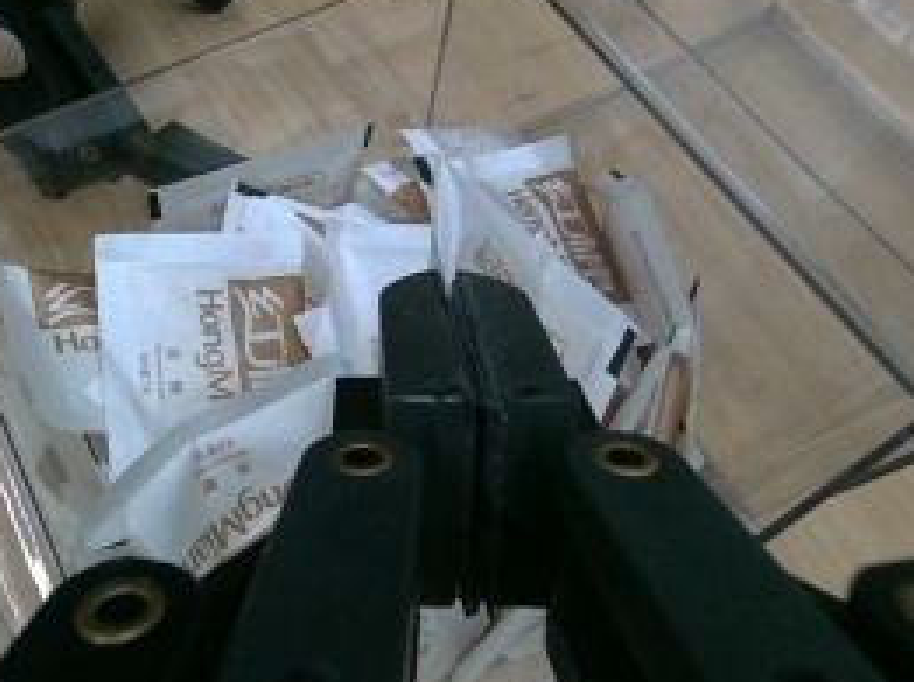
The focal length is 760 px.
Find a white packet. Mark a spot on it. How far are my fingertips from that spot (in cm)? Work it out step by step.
Where the fingertips would meet: at (440, 330), depth ≈ 11.2 cm
White packet: at (197, 292), depth ≈ 18.0 cm
Ahead = object depth - fingertip depth = 18.0 - 11.2 = 6.8 cm
Right of the fingertips ≈ -5.2 cm
Down from the fingertips ≈ -0.5 cm
Distance = √(ahead² + right² + down²) = √(6.8² + (-5.2)² + (-0.5)²) = 8.6 cm
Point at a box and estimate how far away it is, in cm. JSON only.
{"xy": [810, 43], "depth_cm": 32.8}
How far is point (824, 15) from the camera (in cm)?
32.0
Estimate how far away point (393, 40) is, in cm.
20.8
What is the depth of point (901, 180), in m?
0.30
